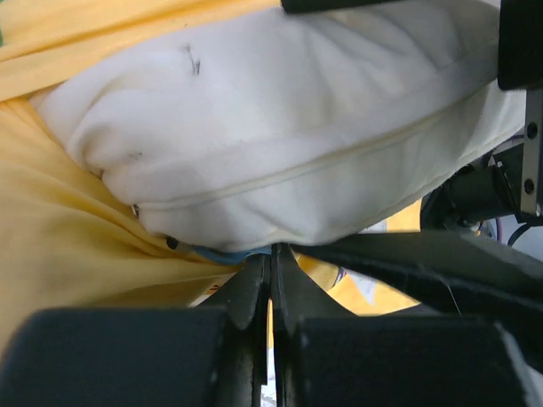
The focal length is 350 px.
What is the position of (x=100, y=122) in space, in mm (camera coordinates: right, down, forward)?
(-49, -23, 100)

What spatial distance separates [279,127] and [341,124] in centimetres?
2.0

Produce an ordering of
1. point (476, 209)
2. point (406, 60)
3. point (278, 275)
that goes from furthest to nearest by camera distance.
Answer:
1. point (476, 209)
2. point (406, 60)
3. point (278, 275)

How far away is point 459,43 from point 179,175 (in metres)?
0.108

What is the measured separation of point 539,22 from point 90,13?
0.473 ft

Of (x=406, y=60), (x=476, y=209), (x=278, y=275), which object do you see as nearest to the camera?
(x=278, y=275)

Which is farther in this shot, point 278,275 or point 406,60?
point 406,60

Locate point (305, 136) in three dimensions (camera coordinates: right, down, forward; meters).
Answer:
(0.010, -0.020, 0.104)

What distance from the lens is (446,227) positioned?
16.71 inches

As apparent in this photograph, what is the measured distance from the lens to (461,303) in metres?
0.090

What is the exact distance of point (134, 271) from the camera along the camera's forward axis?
0.114m

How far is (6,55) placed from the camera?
4.40 inches

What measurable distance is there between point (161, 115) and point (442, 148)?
0.328 ft

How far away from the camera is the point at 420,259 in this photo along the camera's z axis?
3.94 inches

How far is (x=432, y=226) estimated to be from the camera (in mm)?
415

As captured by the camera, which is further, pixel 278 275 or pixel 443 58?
pixel 443 58

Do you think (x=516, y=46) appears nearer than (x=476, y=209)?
Yes

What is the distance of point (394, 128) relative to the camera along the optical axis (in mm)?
111

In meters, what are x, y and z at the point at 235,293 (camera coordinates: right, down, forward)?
(-0.009, 0.021, 0.083)

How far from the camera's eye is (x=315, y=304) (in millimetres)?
77

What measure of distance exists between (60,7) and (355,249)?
12.8 centimetres

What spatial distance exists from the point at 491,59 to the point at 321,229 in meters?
0.087

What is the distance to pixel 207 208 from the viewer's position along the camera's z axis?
103mm
